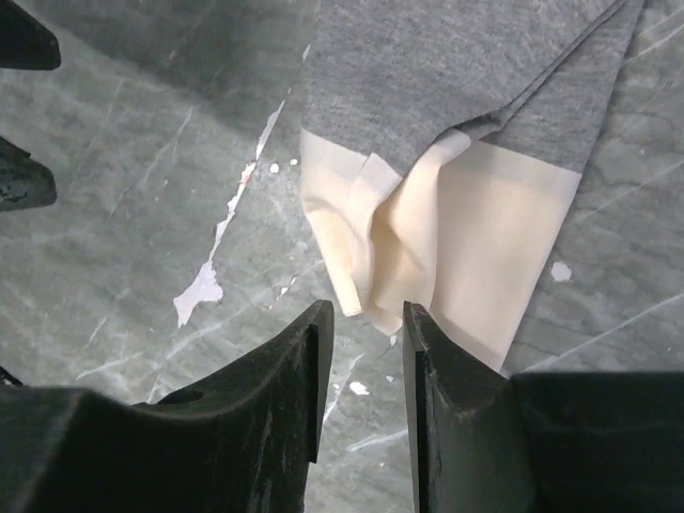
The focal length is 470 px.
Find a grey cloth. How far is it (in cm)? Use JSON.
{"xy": [495, 68], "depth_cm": 14.1}
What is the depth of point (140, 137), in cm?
19.3
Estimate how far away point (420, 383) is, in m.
0.083
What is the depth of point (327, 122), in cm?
14.4
